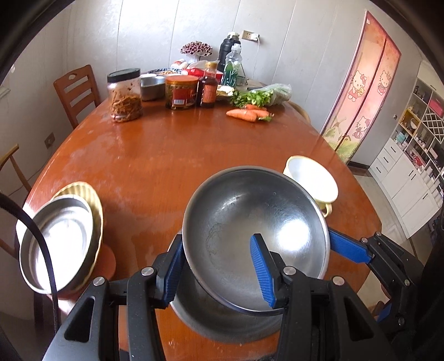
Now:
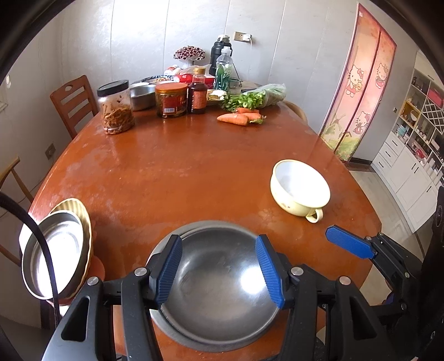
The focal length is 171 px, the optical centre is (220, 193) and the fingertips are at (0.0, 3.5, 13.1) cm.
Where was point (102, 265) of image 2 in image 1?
[112, 254]
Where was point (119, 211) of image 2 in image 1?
[129, 198]
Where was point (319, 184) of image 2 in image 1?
[328, 181]
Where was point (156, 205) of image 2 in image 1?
[169, 194]
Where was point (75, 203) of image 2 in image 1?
[83, 187]
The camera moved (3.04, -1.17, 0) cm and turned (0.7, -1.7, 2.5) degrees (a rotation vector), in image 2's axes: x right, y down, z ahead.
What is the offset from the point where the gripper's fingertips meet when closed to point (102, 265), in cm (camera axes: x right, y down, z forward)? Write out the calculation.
Same point in image 1: (112, 254)
Lens distortion: too large to triangulate
Depth: about 15.7 cm
Right of the camera: about -14.3 cm
Down from the camera: about 8.7 cm
From the fingertips = (right, down, depth) - fingertips = (-14.3, 8.7, 15.7) - (0.0, 3.5, 13.1) = (-14.3, 5.2, 2.6) cm
Between the fingers? no
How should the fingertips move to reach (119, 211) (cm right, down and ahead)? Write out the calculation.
Same point in image 1: (129, 198)
Lens distortion: too large to triangulate
Depth: about 24.1 cm
Right of the camera: about -16.3 cm
Down from the camera: about 2.8 cm
From the fingertips = (right, down, depth) - fingertips = (-16.3, 2.8, 24.1) - (0.0, 3.5, 13.1) = (-16.3, -0.7, 11.0) cm
Between the fingers? no
